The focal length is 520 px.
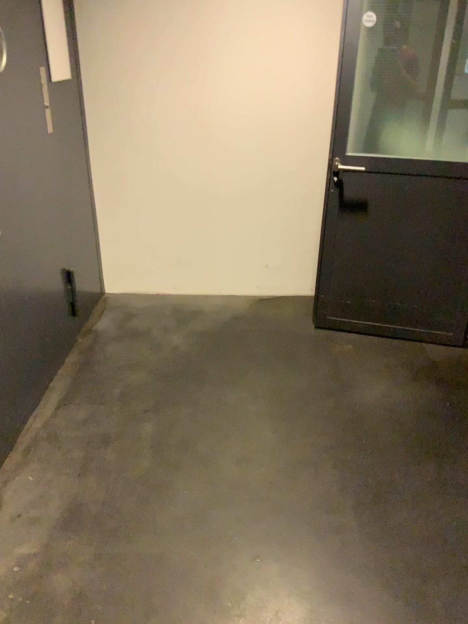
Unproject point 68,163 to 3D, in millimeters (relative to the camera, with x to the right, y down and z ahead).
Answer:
(-907, -781, 2857)

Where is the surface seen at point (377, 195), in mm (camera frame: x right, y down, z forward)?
(773, -588, 2771)

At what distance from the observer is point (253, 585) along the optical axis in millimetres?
1670

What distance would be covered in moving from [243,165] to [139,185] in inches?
26.8

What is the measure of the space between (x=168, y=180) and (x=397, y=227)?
1441 mm

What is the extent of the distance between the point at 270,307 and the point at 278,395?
0.99 meters

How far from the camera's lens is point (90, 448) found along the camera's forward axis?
2223 millimetres

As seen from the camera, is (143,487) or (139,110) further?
(139,110)

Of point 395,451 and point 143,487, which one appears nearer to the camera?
point 143,487

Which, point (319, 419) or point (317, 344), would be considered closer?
point (319, 419)

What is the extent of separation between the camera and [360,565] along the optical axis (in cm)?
172

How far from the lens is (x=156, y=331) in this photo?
3.16 m

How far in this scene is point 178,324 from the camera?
10.7 ft

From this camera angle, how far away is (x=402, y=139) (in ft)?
8.64

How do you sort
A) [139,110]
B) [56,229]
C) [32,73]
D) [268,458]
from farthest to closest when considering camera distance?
[139,110], [56,229], [32,73], [268,458]

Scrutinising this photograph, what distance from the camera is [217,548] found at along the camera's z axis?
1.79 m

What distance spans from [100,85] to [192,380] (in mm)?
1817

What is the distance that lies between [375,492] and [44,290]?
1.74 metres

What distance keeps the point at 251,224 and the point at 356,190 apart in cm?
84

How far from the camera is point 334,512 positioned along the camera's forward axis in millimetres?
1923

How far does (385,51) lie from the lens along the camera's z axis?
2492mm

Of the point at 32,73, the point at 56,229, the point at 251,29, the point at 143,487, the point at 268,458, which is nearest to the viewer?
the point at 143,487

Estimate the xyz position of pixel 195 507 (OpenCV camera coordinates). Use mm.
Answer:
(-142, 756, 1945)
